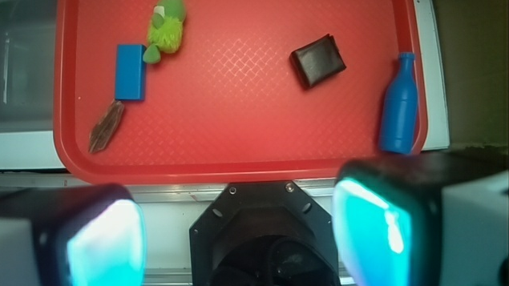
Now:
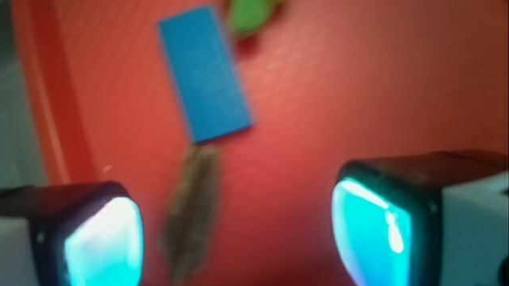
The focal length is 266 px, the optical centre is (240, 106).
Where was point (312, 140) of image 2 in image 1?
[166, 114]
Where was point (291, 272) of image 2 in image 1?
[138, 164]
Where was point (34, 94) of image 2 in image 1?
[57, 56]
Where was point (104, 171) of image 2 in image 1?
[78, 98]
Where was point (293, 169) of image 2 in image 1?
[154, 123]
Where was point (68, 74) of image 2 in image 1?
[74, 50]
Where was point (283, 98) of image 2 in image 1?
[161, 93]
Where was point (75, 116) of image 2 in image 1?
[72, 70]
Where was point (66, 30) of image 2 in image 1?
[79, 28]
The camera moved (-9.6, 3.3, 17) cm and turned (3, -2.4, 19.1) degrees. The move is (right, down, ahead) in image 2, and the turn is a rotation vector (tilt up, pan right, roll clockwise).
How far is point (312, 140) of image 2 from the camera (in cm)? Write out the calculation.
Same point in image 1: (166, 114)
Lens distortion: small
With the camera's turn undone = (166, 114) rotated by (-3, 2.4, -19.1) degrees = (186, 149)
Parallax in x = 186 - 312 = -126 px
Pixels from centre = 186 - 240 = -54 px
Depth = (focal length * move right - pixels from centre * move ahead) / parallax = (266 * (-9.6) - (-54) * 17) / (-126) = (-2553.6 - (-918)) / (-126) = -1635.6 / (-126) = 13.0 cm
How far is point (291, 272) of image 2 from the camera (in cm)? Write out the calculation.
Same point in image 1: (138, 164)
Lens distortion: too large to triangulate
Depth by eye ~ 12.2 cm
